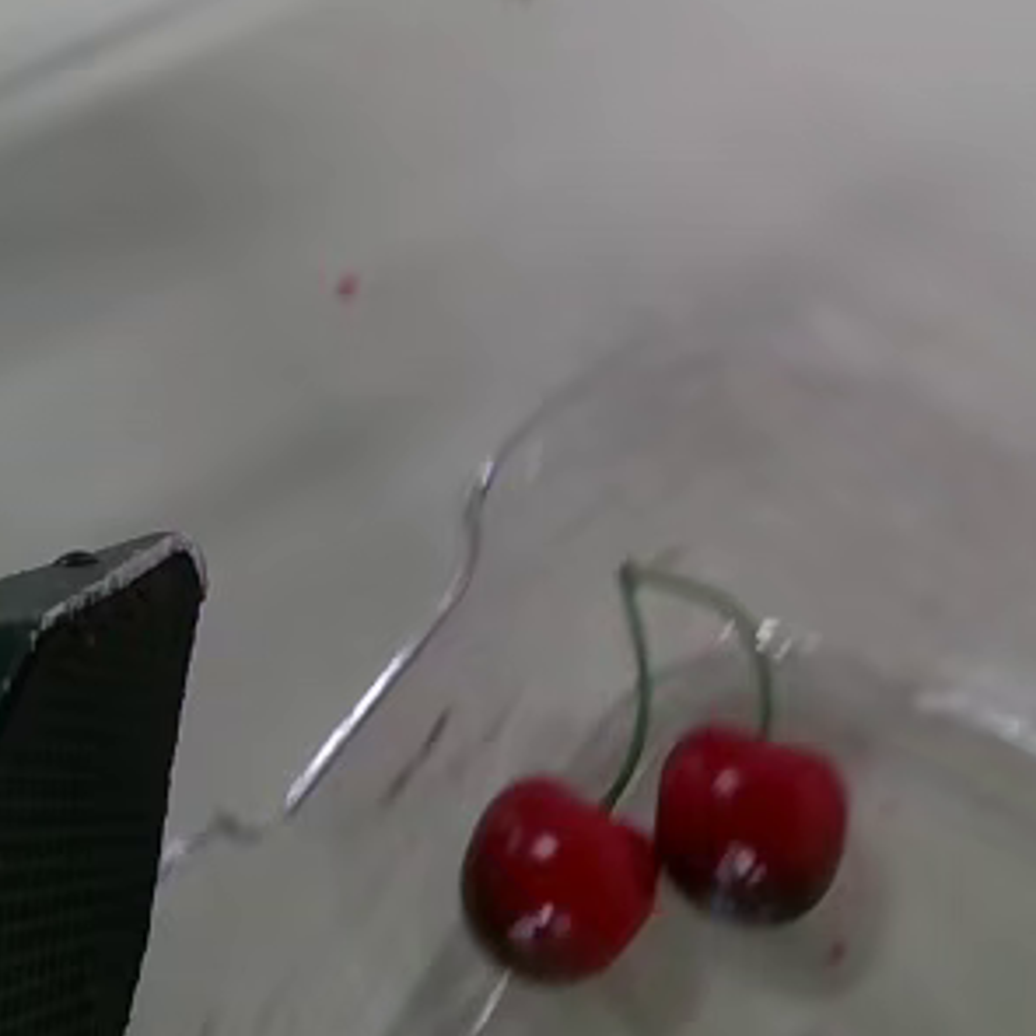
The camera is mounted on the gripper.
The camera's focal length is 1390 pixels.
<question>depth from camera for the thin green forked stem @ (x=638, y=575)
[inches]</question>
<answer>10.4</answer>
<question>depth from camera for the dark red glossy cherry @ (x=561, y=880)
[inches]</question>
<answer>8.3</answer>
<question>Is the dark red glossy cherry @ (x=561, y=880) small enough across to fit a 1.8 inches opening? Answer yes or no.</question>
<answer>Yes</answer>
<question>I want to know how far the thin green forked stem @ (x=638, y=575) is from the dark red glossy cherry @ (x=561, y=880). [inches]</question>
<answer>2.7</answer>
